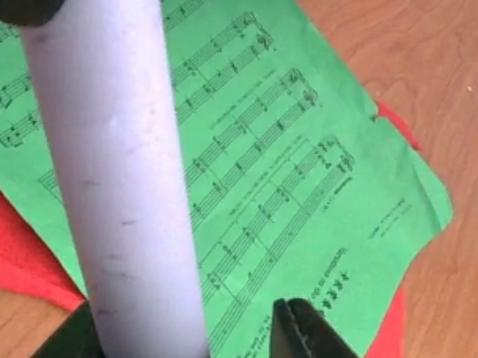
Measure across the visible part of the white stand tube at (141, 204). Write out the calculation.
Real size ≈ 1.3 cm
Edges: (68, 215), (185, 198)
Size in the image = √((185 - 68)² + (215 - 198)²) = 118 px
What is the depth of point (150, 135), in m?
0.062
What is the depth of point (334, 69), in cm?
38.8
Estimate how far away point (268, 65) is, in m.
0.367
